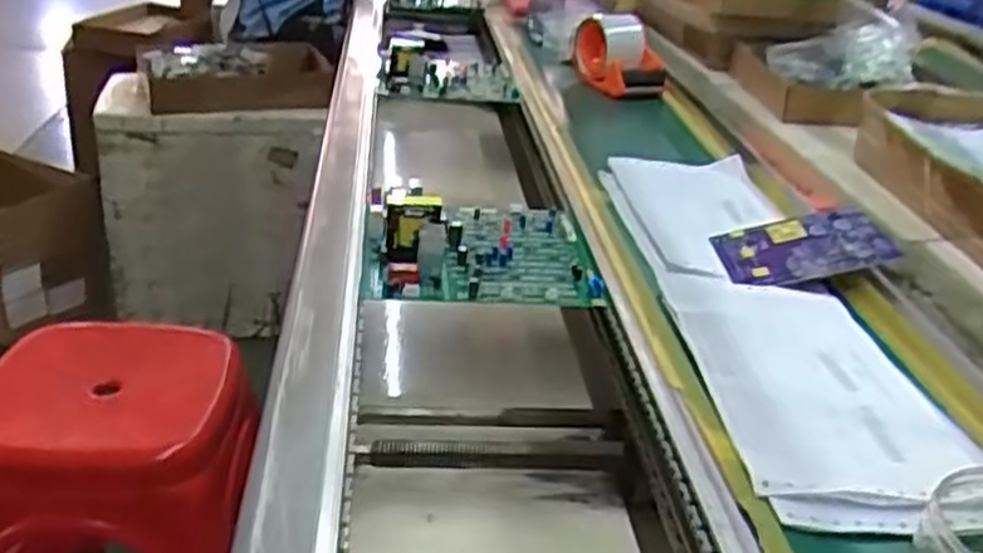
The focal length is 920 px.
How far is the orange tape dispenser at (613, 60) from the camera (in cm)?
123.6
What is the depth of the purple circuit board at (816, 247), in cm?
73.0
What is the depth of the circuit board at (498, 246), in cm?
73.7
